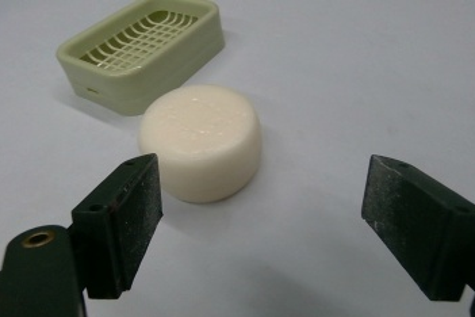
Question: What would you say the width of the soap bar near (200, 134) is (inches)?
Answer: 2.4 inches

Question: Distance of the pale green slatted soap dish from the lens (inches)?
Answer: 7.8 inches

